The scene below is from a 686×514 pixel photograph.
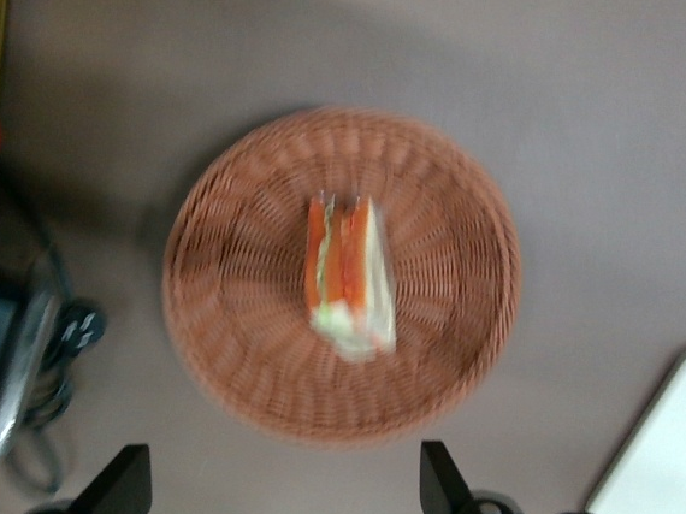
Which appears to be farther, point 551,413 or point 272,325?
point 551,413

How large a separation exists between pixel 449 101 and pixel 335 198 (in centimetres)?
12.6

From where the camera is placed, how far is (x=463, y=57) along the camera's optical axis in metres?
0.386

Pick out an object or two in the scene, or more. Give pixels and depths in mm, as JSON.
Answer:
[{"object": "basket", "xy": [226, 341], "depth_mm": 415}, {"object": "sandwich", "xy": [348, 276], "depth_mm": 313}]

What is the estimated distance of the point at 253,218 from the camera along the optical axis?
15.61 inches

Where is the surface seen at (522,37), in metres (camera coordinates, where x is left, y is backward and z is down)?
(-0.148, -0.386, -0.180)

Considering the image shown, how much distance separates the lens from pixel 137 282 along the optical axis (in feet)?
1.382

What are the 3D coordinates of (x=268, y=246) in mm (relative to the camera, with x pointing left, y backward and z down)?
(64, -405, -9)

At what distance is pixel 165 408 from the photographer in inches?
18.17

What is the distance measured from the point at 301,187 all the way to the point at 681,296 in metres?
0.400

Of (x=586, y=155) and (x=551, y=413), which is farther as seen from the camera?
(x=551, y=413)

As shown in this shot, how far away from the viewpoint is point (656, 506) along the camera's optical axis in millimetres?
543

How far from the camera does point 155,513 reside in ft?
1.637

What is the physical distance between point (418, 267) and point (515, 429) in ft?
0.762

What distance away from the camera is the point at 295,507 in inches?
20.09

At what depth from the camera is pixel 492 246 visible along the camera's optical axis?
389 mm

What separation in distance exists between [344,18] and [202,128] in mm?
143

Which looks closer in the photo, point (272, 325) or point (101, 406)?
point (272, 325)
